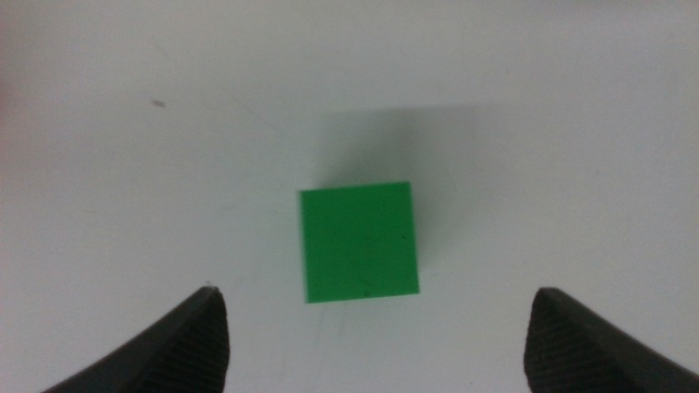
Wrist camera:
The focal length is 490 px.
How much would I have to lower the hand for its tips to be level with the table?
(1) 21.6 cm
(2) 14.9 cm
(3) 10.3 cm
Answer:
2
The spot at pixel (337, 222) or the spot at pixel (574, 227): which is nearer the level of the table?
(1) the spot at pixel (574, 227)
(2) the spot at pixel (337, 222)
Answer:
1
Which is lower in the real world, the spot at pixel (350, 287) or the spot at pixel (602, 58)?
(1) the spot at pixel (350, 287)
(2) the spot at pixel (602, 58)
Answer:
2
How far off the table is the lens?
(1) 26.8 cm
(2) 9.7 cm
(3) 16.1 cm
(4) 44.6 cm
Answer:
1
